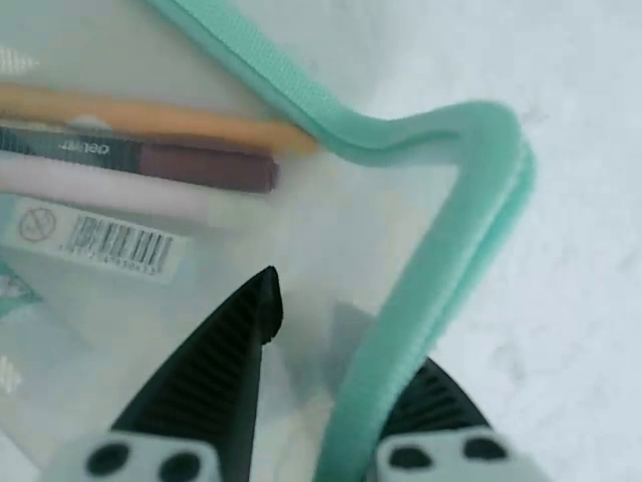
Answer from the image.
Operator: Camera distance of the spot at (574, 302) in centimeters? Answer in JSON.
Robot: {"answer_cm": 15}
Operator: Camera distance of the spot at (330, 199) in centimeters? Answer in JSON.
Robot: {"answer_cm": 13}
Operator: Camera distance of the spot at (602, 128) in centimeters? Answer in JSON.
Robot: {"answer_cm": 13}
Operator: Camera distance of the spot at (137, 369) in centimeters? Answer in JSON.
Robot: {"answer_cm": 15}
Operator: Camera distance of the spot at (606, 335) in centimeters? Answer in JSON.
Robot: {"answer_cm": 16}
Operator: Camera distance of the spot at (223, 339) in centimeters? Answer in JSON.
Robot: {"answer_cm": 10}
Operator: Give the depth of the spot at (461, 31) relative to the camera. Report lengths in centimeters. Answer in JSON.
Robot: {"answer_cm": 13}
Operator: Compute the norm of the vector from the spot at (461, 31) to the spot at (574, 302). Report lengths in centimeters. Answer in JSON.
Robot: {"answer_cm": 9}
